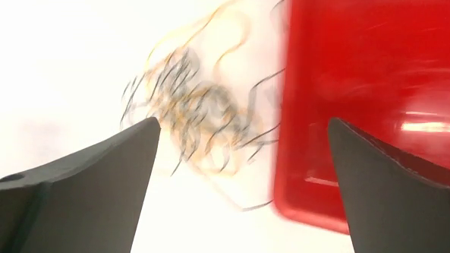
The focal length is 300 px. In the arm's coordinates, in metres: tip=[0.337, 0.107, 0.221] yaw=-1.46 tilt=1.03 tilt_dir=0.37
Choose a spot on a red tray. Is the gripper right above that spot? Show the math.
Red tray: pixel (387, 57)
Going straight down, the gripper lands at: (311, 124)
Offset right in the picture ≈ 0.078 m
Offset up in the picture ≈ 0.069 m
Picture right, in the arm's axes = (cos(yaw), sin(yaw)) = (cos(-1.46), sin(-1.46)) = (0.111, -0.994)
Picture up, in the arm's axes = (-sin(yaw), cos(yaw)) = (0.994, 0.111)
Move = offset right · picture right + offset up · picture up = 0.078 · (0.111, -0.994) + 0.069 · (0.994, 0.111) = (0.077, -0.070) m
Goal = tip + move = (0.337, 0.107) + (0.077, -0.070) = (0.414, 0.037) m
Length of the move = √(0.077² + (-0.070)²) = 0.104 m
Lined up (within 0.02 m)? 0.104 ≥ 0.02, so no
